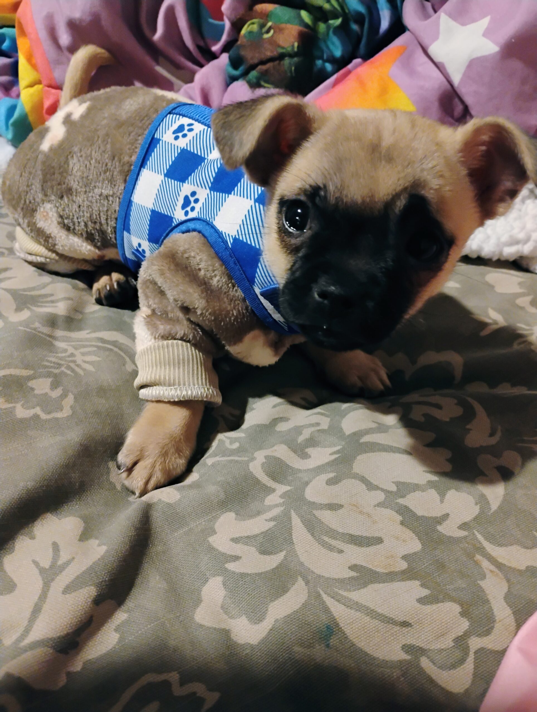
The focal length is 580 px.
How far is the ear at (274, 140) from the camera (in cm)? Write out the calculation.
Endpoints: (288, 94), (228, 168)
Real size ~ 6.0 cm
Size in the image = sqrt((288 - 228)**2 + (168 - 94)**2) = 95 px
Depth = focal length * real size / size in the image = 580 * 6.0 / 95 = 36.6 cm
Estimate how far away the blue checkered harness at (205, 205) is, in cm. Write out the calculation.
Endpoints: (168, 106), (298, 332)
Real size ~ 19.4 cm
Size in the image = sqrt((298 - 168)**2 + (332 - 106)**2) = 261 px
Depth = focal length * real size / size in the image = 580 * 19.4 / 261 = 43.1 cm
